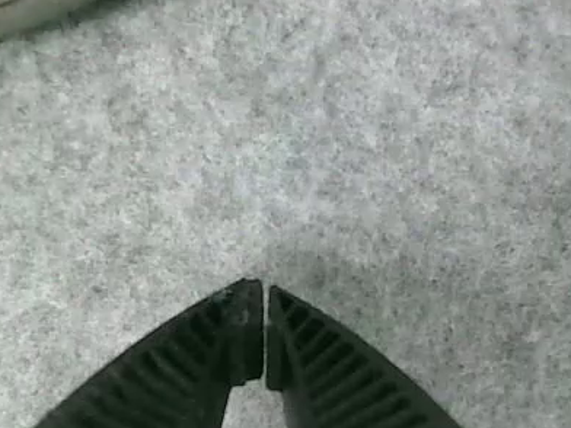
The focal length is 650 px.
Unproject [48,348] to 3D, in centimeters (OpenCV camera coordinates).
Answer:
(-4.8, 2.8, 13.8)

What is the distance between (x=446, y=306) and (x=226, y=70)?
0.068m

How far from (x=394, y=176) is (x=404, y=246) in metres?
0.015

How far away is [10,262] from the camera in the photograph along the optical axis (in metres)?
0.139

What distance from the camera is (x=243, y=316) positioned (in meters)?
0.118

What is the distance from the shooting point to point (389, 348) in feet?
0.448

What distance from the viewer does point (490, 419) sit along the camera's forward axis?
135mm

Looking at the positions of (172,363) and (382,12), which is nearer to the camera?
(172,363)

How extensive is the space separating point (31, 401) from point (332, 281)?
66 mm

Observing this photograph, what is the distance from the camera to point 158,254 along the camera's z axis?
138 millimetres

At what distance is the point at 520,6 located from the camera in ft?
0.457

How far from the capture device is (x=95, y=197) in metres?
0.139

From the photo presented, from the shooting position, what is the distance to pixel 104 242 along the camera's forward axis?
0.456ft

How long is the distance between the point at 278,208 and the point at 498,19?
2.47 inches

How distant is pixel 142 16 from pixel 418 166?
0.221 feet

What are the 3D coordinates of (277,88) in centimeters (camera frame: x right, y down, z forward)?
(-0.2, -2.7, 14.0)

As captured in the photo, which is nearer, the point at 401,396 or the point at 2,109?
the point at 401,396

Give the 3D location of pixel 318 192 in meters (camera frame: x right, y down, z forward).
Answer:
(0.007, -0.004, 0.138)

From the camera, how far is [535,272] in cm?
13.7

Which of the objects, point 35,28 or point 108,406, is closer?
point 108,406

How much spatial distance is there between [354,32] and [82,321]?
0.273 feet
